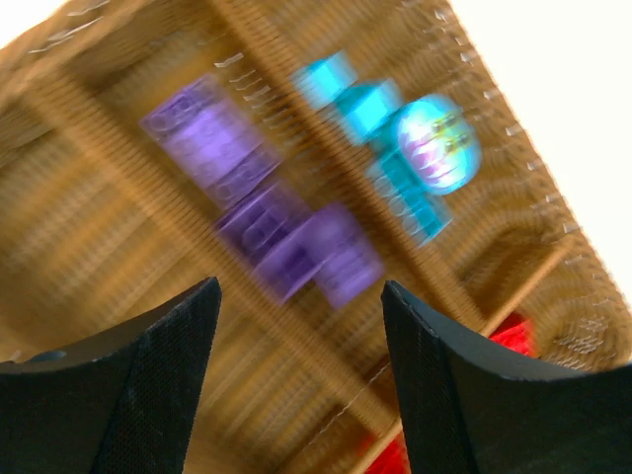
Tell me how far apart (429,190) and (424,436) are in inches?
6.79

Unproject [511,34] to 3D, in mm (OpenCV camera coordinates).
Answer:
(148, -155, 288)

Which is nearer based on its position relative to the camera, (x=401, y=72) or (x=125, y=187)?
(x=125, y=187)

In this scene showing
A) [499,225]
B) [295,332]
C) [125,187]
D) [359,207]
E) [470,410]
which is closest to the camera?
[470,410]

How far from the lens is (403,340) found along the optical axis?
0.115 meters

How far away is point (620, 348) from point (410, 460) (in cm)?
26.7

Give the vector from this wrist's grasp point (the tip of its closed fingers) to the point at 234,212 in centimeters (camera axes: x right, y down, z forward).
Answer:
(-3.7, -3.2, 5.8)

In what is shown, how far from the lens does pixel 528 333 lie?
0.266 m

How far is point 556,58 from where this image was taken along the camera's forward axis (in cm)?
30.3

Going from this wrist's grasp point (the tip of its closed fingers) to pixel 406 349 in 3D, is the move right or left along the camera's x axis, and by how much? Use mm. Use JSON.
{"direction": "right", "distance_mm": 32}

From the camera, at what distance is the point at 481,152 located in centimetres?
26.9

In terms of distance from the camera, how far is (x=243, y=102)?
0.229 m

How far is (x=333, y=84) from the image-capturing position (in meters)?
0.213

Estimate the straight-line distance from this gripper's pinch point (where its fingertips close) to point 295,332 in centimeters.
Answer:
6.3

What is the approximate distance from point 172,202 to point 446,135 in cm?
16.7

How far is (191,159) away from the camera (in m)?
0.210

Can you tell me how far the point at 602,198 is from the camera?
0.335 metres

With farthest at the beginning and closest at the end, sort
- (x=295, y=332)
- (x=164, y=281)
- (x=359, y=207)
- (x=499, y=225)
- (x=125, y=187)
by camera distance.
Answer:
(x=499, y=225) > (x=359, y=207) > (x=164, y=281) > (x=295, y=332) > (x=125, y=187)

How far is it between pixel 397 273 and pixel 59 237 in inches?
8.14

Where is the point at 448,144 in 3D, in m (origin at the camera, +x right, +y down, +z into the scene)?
(0.084, -0.059, 0.240)

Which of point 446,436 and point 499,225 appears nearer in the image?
point 446,436

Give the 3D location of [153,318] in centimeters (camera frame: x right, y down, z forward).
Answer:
(-4.2, 2.1, 10.1)

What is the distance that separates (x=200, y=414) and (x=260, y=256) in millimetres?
116

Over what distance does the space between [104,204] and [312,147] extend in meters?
0.123

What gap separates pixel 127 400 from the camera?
0.078 metres

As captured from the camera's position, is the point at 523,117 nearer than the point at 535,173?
No

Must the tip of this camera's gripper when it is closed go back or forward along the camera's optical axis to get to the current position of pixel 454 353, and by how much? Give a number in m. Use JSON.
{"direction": "back", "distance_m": 0.071}
